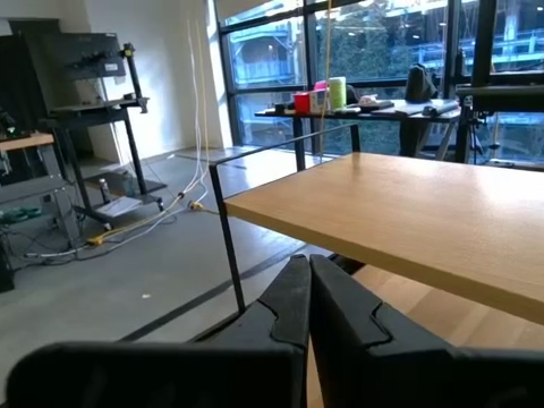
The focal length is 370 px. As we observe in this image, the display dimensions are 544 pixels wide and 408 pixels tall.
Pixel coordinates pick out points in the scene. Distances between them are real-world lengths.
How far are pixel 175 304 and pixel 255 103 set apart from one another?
10.987ft

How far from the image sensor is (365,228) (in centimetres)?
23.3

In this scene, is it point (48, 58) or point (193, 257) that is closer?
point (193, 257)

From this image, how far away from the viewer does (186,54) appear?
4865mm

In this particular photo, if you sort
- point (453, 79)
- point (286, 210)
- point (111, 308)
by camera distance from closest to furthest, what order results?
point (286, 210) → point (111, 308) → point (453, 79)

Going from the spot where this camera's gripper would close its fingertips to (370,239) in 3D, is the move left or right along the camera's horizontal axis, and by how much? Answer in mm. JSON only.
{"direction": "right", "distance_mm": 47}

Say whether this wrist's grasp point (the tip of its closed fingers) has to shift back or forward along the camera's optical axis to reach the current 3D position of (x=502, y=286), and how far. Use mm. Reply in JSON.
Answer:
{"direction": "forward", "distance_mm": 50}

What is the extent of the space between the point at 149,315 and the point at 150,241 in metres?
0.942

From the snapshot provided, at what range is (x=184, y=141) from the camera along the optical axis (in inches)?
199.37

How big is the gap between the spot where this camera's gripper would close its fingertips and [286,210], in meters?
0.171

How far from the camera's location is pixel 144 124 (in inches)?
186.83

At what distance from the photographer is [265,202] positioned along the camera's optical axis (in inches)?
11.92

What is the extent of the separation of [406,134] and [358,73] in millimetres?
1204

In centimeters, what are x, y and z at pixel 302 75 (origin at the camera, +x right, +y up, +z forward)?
(33.9, 145.1, 415.1)

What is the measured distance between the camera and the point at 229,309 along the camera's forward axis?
1771mm

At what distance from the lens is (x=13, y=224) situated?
2628mm

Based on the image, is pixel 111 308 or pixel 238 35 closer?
pixel 111 308

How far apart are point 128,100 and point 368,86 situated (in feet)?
7.637

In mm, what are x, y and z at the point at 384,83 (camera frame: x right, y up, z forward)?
(1121, 1200, 3642)

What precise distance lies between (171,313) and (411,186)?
1723 mm

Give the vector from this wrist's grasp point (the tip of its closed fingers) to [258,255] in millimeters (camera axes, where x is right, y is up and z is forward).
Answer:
(-93, -306, 2214)

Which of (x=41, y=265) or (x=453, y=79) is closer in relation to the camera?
(x=41, y=265)

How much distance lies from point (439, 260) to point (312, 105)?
94.78 inches

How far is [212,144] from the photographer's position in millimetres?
5078

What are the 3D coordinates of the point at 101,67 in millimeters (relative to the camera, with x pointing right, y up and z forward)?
(-1306, 1045, 2816)

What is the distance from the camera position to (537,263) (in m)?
0.172

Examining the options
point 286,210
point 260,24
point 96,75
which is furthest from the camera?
point 260,24
